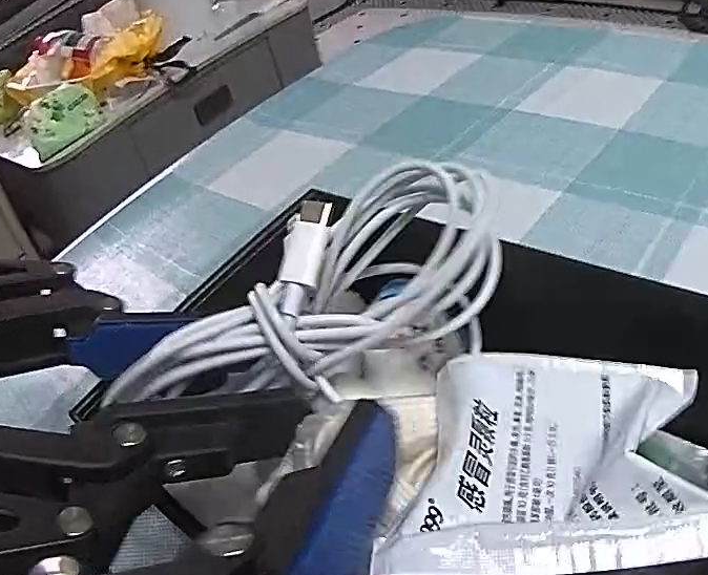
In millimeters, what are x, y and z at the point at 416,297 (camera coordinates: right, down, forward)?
(16, 2, 163)

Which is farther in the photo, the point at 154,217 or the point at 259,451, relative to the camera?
the point at 154,217

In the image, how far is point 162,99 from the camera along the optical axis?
36.51 inches

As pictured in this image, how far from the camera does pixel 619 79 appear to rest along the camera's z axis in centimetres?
39.5

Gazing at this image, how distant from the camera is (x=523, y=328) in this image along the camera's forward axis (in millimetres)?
193

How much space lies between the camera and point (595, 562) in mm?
104

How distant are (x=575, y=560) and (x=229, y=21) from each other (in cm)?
114.9

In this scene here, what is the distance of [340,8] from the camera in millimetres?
2205

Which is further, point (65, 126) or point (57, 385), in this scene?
point (65, 126)

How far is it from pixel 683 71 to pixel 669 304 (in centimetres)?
31.3

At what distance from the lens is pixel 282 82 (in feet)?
3.619

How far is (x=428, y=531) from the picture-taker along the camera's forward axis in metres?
0.116

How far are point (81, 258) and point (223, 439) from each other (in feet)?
0.993

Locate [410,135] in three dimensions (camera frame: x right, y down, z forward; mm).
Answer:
(33, -95, 401)

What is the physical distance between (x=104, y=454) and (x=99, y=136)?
2.757 feet

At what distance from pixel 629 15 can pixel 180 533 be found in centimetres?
181.8

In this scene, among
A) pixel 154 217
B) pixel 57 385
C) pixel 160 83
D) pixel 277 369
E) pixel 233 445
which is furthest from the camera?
pixel 160 83

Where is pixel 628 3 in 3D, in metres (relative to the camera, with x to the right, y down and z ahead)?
(0.772, -0.856, 1.660)

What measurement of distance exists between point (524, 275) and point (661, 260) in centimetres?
11.4

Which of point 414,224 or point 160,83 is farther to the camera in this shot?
point 160,83

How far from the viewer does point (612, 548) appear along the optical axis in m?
0.105

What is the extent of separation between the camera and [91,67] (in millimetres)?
947

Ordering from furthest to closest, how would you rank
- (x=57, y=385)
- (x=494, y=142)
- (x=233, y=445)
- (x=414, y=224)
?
(x=494, y=142) → (x=57, y=385) → (x=414, y=224) → (x=233, y=445)
